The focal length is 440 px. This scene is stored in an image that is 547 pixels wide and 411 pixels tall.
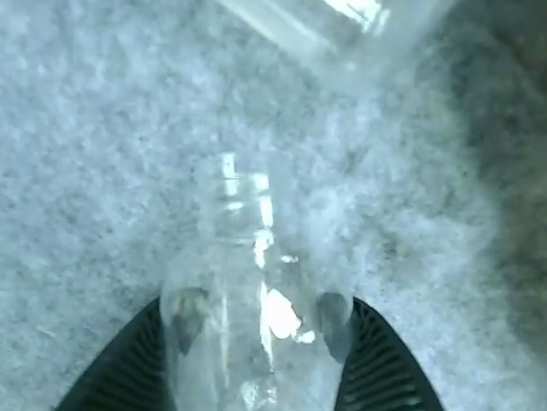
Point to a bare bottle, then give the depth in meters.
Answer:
(237, 275), 0.100 meters

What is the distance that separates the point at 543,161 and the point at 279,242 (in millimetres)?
63

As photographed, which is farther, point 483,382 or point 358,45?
point 483,382

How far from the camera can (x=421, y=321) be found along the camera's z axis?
11.9 cm

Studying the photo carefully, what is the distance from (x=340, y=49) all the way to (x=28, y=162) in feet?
0.253

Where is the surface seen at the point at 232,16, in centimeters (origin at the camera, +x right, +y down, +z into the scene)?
(-0.8, -3.9, 9.1)

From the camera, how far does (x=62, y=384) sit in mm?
135

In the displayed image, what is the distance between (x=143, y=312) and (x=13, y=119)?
0.054 meters

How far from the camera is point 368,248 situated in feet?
0.363

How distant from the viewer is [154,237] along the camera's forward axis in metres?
0.112

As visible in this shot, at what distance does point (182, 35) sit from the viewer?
0.306 ft

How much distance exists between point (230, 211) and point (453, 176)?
53 millimetres

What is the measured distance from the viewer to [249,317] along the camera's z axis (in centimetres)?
10.0

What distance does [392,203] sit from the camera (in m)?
0.106

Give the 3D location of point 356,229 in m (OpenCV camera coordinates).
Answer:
(0.021, 0.006, 0.109)

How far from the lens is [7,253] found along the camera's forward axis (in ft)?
0.384
